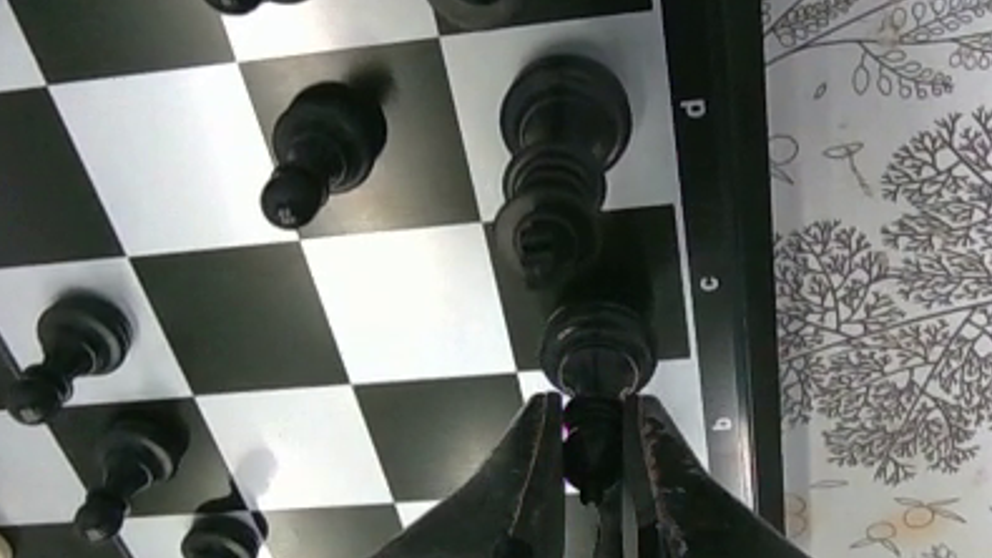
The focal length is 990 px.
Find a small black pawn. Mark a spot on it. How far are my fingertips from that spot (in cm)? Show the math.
Where the fingertips would meet: pixel (588, 425), depth ≈ 14.9 cm
Small black pawn: pixel (330, 134), depth ≈ 14.7 cm
Forward = object depth − fingertip depth = 14.7 − 14.9 = -0.2 cm
Right of the fingertips ≈ -3.9 cm
Down from the fingertips ≈ -4.4 cm
Distance = √(forward² + right² + down²) = √((-0.2)² + (-3.9)² + (-4.4)²) = 5.9 cm
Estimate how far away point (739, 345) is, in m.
0.17
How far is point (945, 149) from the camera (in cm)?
16.9
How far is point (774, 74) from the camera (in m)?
0.16
